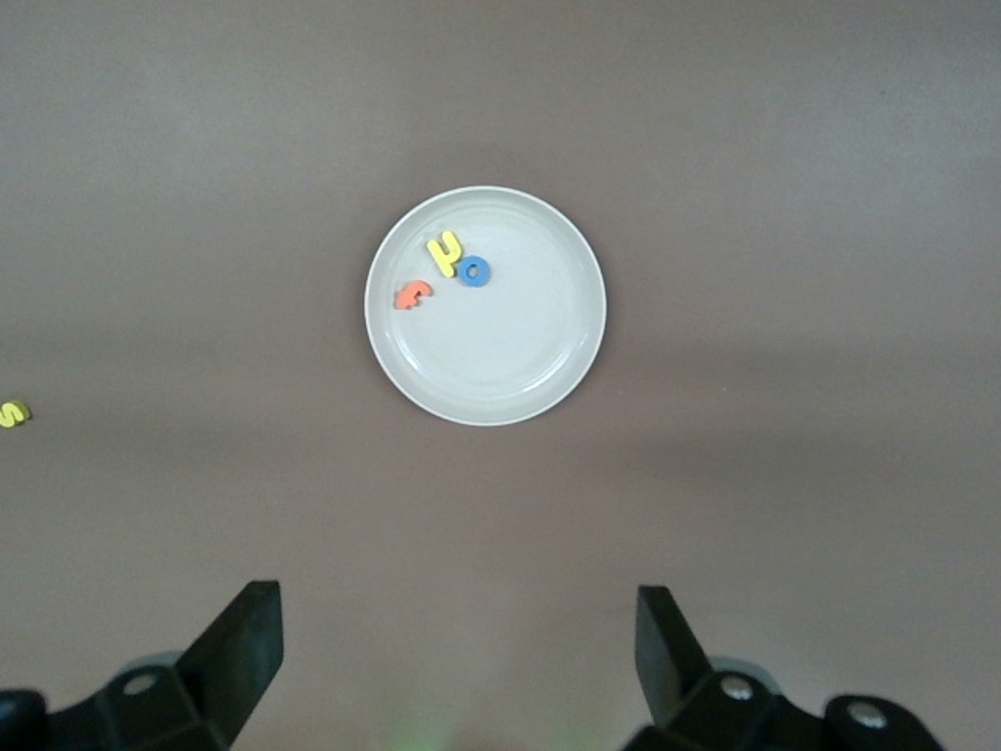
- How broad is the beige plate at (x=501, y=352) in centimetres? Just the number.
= 19.8
